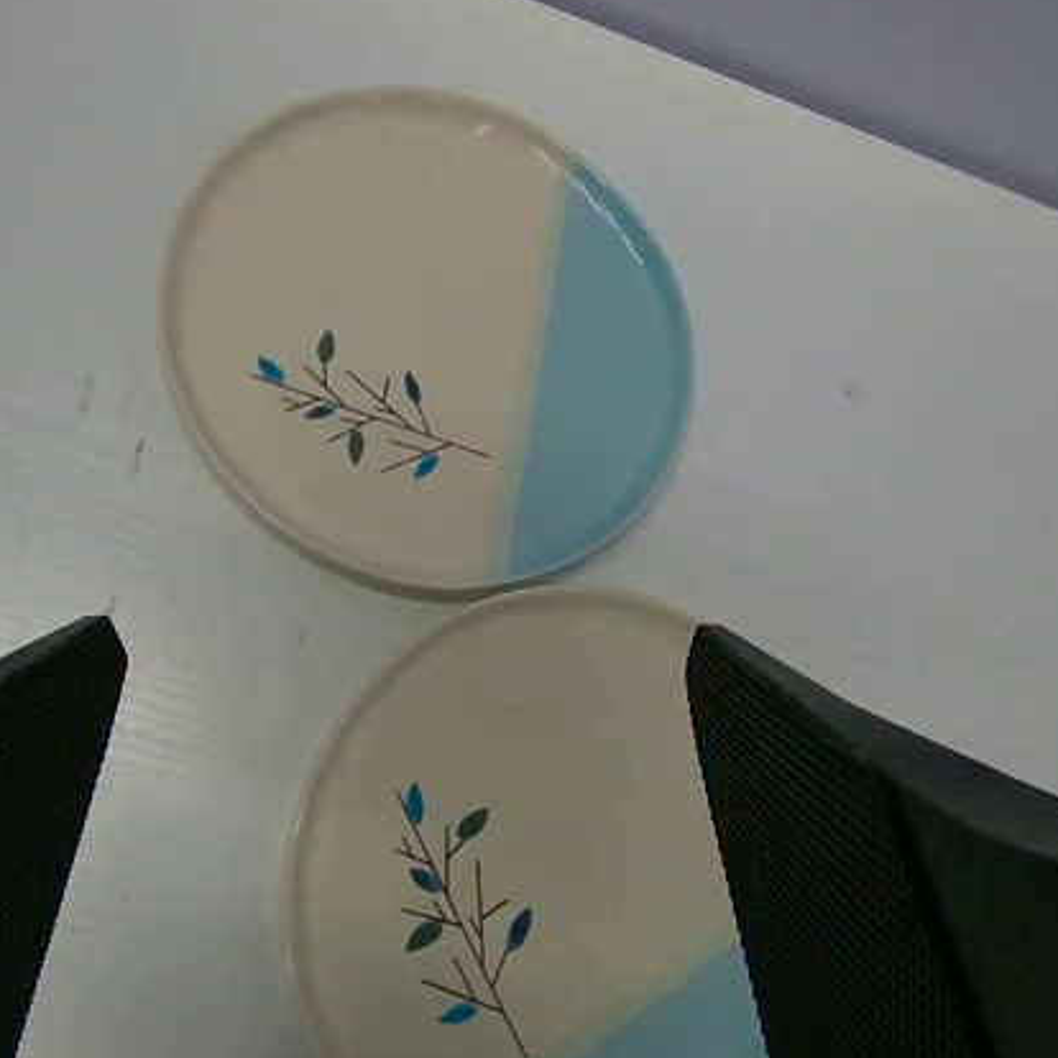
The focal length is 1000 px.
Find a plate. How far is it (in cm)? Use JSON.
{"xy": [428, 341], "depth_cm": 38.5}
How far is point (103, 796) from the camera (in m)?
0.312
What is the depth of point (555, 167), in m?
0.422
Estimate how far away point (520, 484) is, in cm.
37.7
